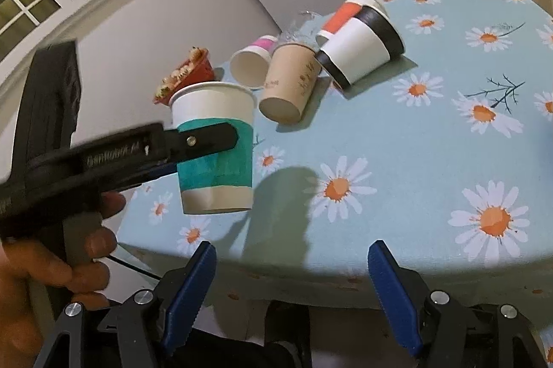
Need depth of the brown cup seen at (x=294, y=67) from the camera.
0.286 m
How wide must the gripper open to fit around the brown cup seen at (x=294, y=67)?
0.056 m
